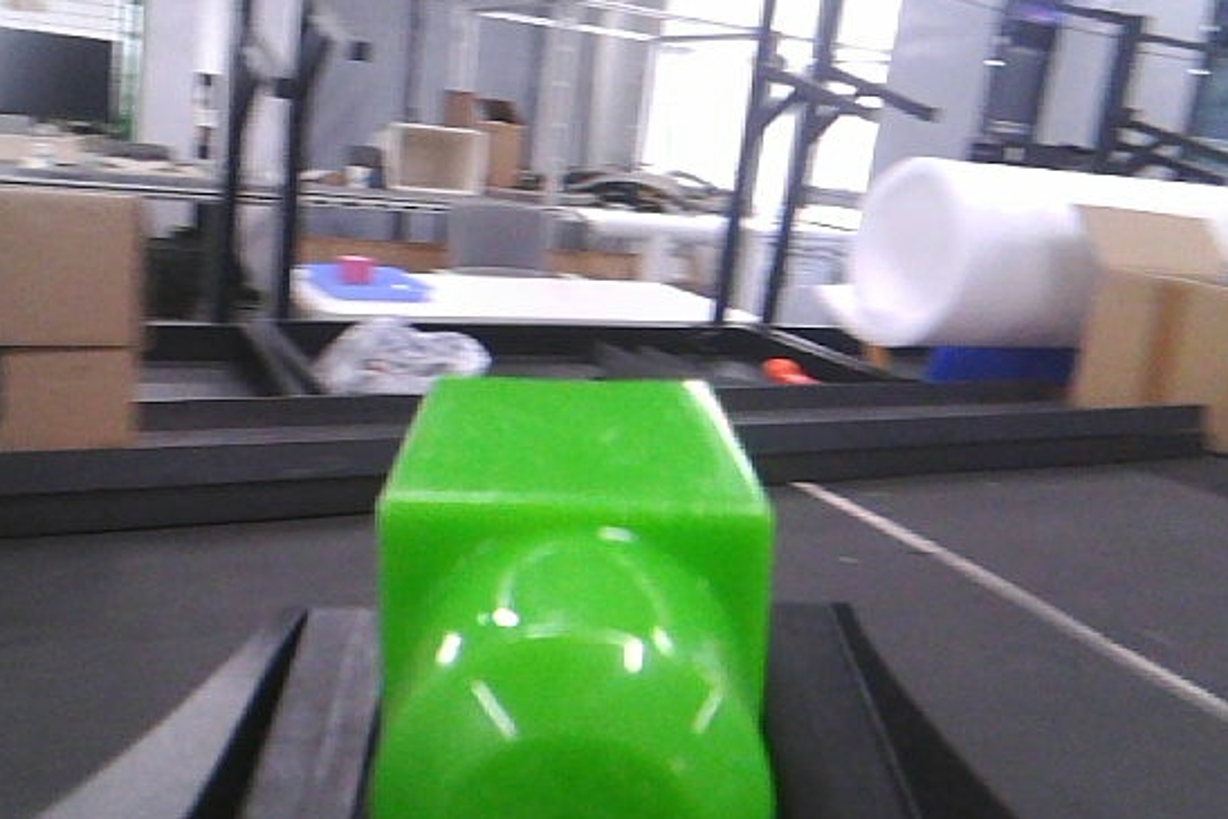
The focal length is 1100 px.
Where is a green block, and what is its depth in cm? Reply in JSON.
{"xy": [575, 523], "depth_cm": 9.7}
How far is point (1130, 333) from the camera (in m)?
1.61
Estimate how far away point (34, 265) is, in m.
0.89
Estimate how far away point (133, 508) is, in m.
0.94
